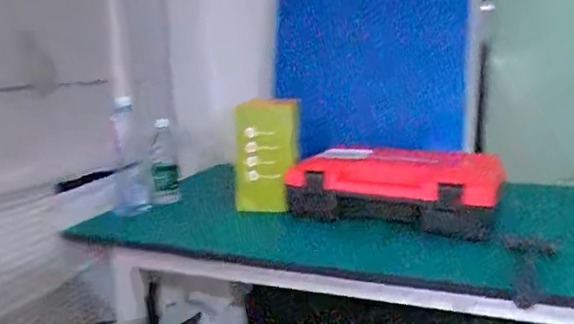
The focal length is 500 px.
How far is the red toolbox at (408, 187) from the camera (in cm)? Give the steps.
Endpoints: (284, 185), (499, 198)
Physical size ≈ 39.3 cm
Size in pixels = √((499 - 284)² + (198 - 185)²) = 215 px
Depth = focal length × physical size / size in pixels = 500 × 39.3 / 215 = 91.4 cm
